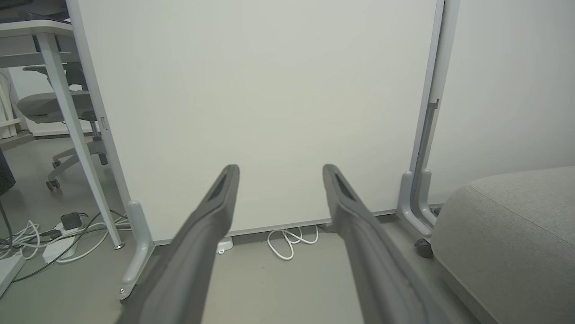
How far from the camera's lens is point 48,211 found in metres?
1.14

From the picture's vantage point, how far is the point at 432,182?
85.9 centimetres

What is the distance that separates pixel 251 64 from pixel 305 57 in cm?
15.4

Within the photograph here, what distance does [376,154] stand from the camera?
77.3 centimetres

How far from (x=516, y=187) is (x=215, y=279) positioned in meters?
0.84

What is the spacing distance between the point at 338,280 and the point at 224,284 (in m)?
0.36

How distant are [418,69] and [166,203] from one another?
0.92 m

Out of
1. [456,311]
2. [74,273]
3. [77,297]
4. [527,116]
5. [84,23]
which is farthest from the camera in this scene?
[527,116]

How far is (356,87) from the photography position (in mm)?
678

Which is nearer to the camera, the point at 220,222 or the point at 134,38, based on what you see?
the point at 220,222

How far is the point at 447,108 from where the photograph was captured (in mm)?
751

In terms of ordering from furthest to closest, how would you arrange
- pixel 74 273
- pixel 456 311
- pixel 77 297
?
pixel 74 273
pixel 77 297
pixel 456 311

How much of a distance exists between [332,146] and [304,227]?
38.1cm

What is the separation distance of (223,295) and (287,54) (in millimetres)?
724

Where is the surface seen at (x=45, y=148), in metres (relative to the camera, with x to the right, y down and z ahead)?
(-2.586, -0.070, 2.209)

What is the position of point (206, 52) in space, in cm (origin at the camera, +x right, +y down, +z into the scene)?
(-21.6, -27.3, 58.2)

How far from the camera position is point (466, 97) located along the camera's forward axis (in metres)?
0.74

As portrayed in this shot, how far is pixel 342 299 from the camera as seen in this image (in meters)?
0.62

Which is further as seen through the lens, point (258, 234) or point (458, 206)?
point (258, 234)

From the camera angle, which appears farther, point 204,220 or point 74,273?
point 74,273

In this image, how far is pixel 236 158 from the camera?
2.281ft

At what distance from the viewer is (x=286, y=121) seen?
2.235 feet

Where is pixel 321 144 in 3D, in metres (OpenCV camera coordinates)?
(0.111, -0.035, 0.726)
